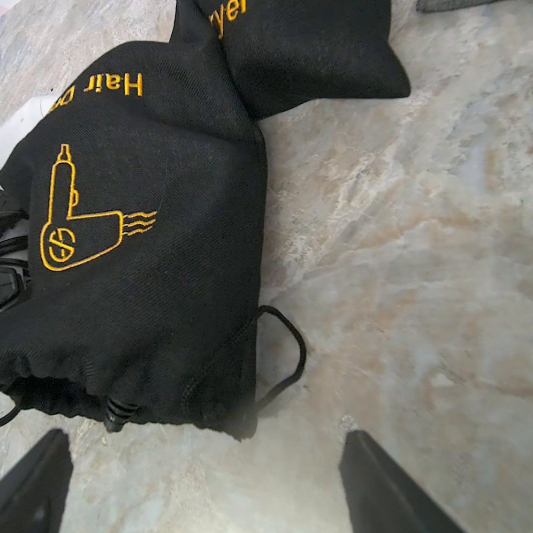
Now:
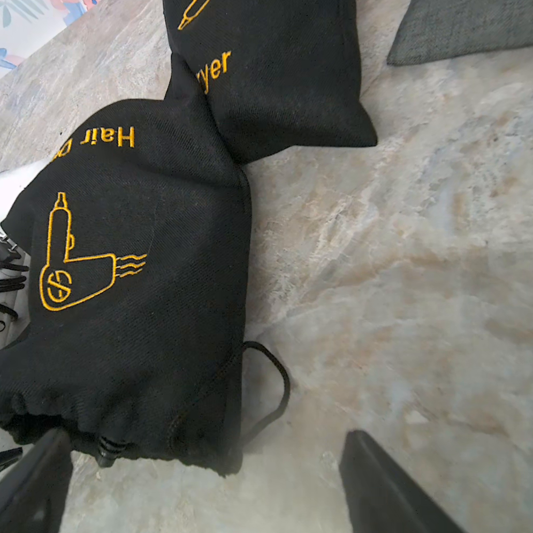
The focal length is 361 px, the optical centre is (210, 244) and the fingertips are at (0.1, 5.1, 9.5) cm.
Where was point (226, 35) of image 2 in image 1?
out of view
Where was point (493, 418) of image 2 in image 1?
[524, 380]
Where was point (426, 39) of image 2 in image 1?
out of view
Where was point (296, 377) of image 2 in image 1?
[313, 341]
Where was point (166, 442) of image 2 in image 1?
[181, 405]
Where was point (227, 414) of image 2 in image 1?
[242, 378]
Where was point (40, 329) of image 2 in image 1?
[43, 289]
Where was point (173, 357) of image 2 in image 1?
[188, 319]
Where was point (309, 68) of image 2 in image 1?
[338, 8]
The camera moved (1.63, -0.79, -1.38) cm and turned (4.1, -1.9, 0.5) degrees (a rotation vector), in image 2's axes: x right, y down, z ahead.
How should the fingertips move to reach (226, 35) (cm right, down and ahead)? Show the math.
In image 1: out of view, so can't triangulate
Depth ≈ 24.7 cm
Right of the camera ≈ 1.1 cm
Down from the camera ≈ -13.3 cm
Offset = (right, down, depth) − fingertips = (1.1, -13.3, 24.7) − (0.1, 5.1, 9.5) = (1.0, -18.4, 15.2) cm
Between the fingers? no
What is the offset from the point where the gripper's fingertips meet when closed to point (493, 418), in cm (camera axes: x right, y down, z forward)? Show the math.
In image 1: (524, 380)
Lens distortion: small
With the camera's turn undone = (524, 380) rotated by (-4.1, 1.9, -0.5) degrees = (557, 412)
Parallax in x = 557 − 493 = 64 px
Pixels from centre = 557 − 210 = 347 px
Depth = (focal length × move right − pixels from centre × move ahead) ÷ parallax = (361 × 1.63 − 347 × (-1.38)) ÷ 64 = (588.43 − (-478.86)) ÷ 64 = 1067.29 ÷ 64 = 16.7 cm
Right of the camera ≈ 13.2 cm
Down from the camera ≈ 7.5 cm
Offset = (right, down, depth) − fingertips = (13.2, 7.5, 16.7) − (0.1, 5.1, 9.5) = (13.1, 2.4, 7.2) cm
Between the fingers? no
